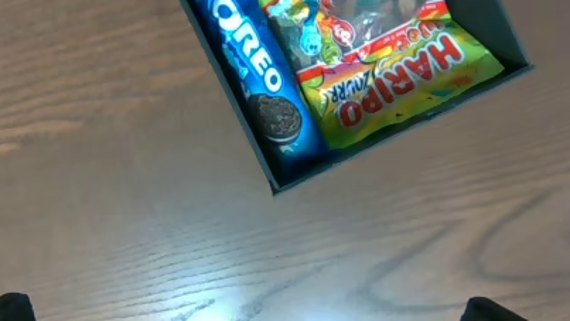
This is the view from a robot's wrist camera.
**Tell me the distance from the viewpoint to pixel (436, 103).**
14.4 inches

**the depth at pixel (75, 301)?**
15.6 inches

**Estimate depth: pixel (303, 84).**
15.0 inches

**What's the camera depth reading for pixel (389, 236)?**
16.1 inches

